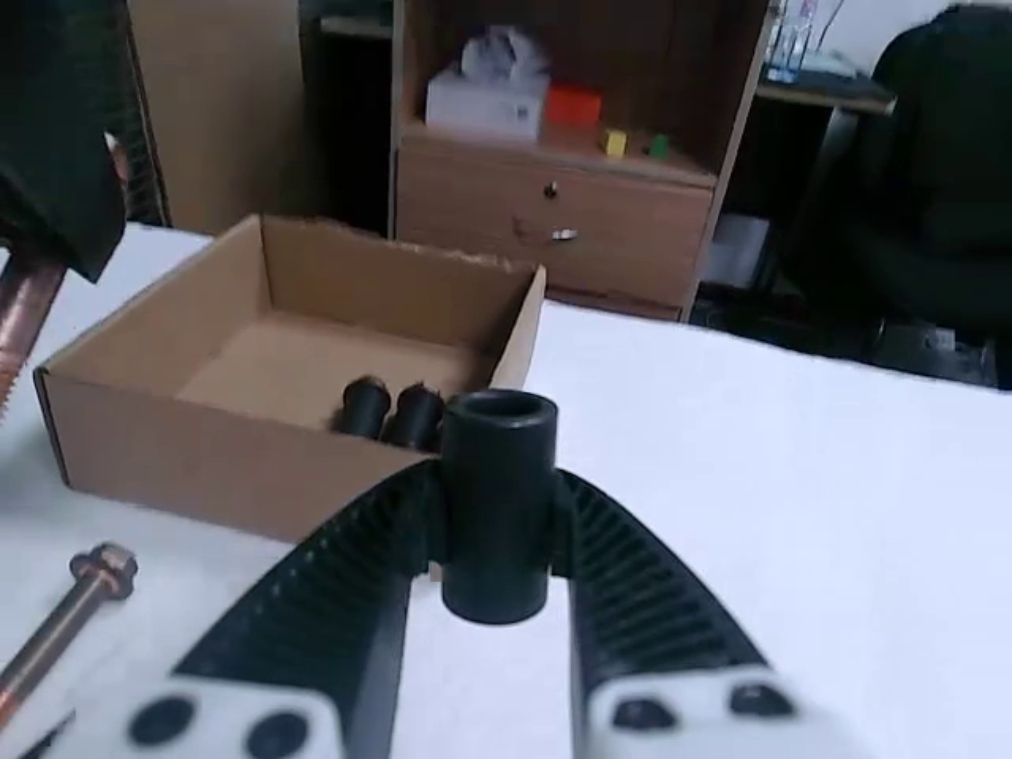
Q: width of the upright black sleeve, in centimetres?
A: That'd be about 1.9 cm.
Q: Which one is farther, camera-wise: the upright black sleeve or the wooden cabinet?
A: The wooden cabinet, I'd say.
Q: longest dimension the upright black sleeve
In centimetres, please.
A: Approximately 4.2 cm.
